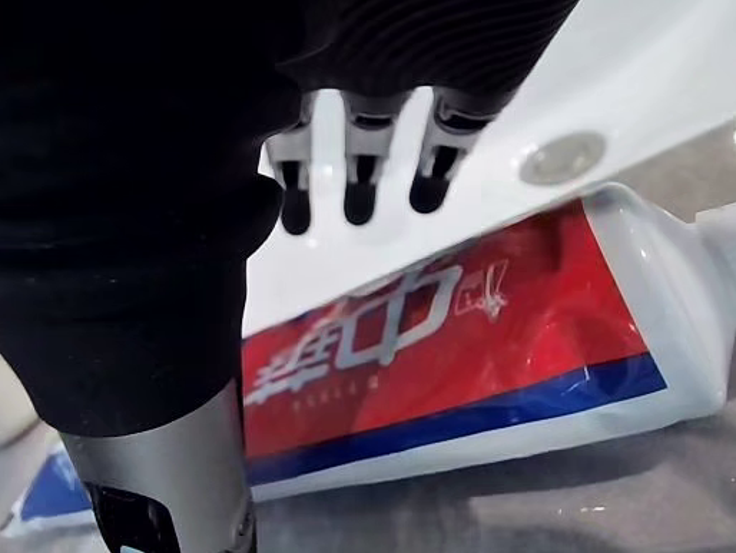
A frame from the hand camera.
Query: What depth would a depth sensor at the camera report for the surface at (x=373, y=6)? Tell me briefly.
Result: Estimated at 0.063 metres.
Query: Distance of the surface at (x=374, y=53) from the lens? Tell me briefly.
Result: The depth is 0.073 metres.
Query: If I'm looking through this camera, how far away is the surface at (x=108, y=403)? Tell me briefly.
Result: Close to 0.059 metres.
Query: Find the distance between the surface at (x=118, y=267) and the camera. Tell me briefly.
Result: Around 0.049 metres.
